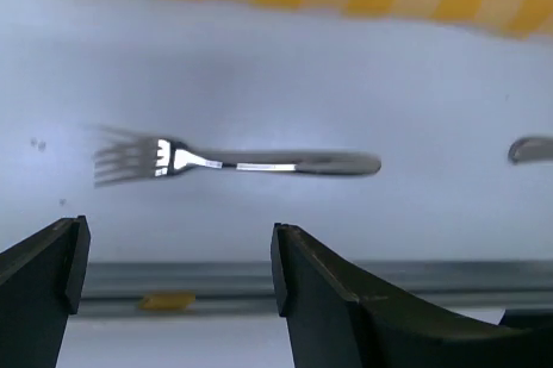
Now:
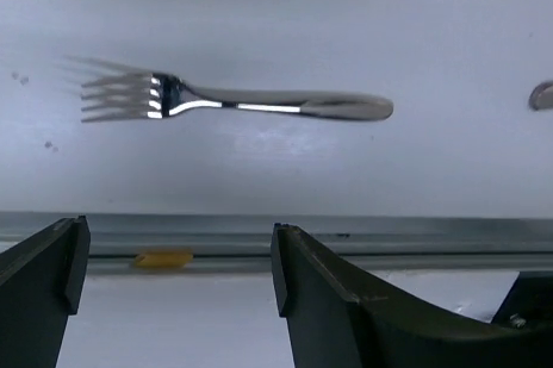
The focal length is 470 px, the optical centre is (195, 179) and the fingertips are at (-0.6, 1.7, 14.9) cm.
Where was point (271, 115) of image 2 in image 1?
[268, 174]
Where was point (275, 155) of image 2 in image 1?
[273, 210]
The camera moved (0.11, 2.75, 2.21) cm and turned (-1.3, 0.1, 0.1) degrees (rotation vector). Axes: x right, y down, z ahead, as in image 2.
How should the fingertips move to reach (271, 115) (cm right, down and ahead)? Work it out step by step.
In image 1: (268, 174)
Lens distortion: small
Without the rotation = (268, 174) rotated by (1.3, -0.1, -0.1) degrees = (267, 163)
Parallax in y = 163 − 115 = 48 px
Pixels from centre = 163 − 179 = -16 px
Depth = (focal length × move down − pixels from centre × move ahead) ÷ parallax = (470 × 2.75 − (-16) × 2.21) ÷ 48 = (1292.5 − (-35.36)) ÷ 48 = 1327.86 ÷ 48 = 27.7 cm
Right of the camera = (x − centre x) × depth ÷ focal length = (271 − 195) × 27.7 ÷ 470 = 4.5 cm
Down from the camera = (y − centre y) × depth ÷ focal length = (115 − 179) × 27.7 ÷ 470 = -3.8 cm
From the fingertips = (right, down, depth) − fingertips = (4.5, -3.8, 27.7) − (-0.6, 1.7, 14.9) = (5.1, -5.5, 12.8) cm
Is that point where the fingertips would close? no
